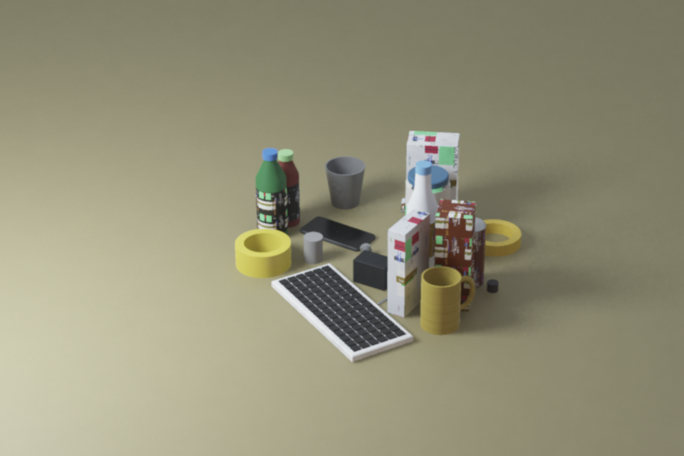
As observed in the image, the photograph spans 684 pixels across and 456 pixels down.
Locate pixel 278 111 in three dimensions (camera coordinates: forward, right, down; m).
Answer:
(3.953, -0.146, -0.270)

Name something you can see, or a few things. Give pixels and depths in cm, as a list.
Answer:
- cup [345,181]: 350.4 cm
- box [456,239]: 313.3 cm

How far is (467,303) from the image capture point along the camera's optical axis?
3.174 metres

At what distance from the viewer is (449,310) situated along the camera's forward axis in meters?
3.115

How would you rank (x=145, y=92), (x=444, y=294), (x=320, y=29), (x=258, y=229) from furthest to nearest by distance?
(x=320, y=29) → (x=145, y=92) → (x=258, y=229) → (x=444, y=294)

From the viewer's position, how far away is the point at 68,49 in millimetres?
4265

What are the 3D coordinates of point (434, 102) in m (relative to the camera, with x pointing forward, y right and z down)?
(3.988, 0.216, -0.293)

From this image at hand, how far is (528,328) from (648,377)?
0.252 meters

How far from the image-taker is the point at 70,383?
3012 mm

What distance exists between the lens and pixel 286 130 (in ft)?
12.687

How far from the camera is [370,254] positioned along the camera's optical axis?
10.807 ft

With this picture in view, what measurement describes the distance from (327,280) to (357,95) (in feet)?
2.813

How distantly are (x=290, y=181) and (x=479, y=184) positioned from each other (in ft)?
1.473

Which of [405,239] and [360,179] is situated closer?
[405,239]

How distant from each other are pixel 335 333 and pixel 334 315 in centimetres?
5.8

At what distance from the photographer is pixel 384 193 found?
3609 mm

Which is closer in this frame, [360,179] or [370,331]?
[370,331]

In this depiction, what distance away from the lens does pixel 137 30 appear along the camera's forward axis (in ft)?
14.329
